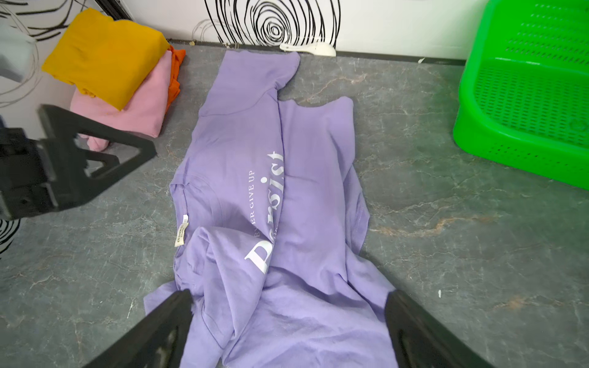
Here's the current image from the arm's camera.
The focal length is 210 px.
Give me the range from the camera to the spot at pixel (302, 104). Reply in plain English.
The camera sees the spot at pixel (302, 104) at a depth of 41.8 centimeters.
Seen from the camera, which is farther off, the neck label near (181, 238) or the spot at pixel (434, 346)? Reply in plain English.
Between the neck label near (181, 238) and the spot at pixel (434, 346), the object deeper in the scene is the neck label near (181, 238).
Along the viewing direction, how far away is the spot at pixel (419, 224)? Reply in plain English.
From the viewpoint of this photo, the spot at pixel (419, 224) is 30.7 centimeters away.
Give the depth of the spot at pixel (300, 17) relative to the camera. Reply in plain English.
The spot at pixel (300, 17) sits 44.5 centimeters from the camera.
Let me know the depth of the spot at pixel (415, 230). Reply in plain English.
The spot at pixel (415, 230) has a depth from the camera of 30.5 centimeters.
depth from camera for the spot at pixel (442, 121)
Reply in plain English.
The depth of the spot at pixel (442, 121) is 35.6 centimeters.
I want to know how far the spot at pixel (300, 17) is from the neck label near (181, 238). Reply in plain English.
Measured in 3D, the distance from the spot at pixel (300, 17) to the neck label near (181, 238) is 48.0 centimeters.
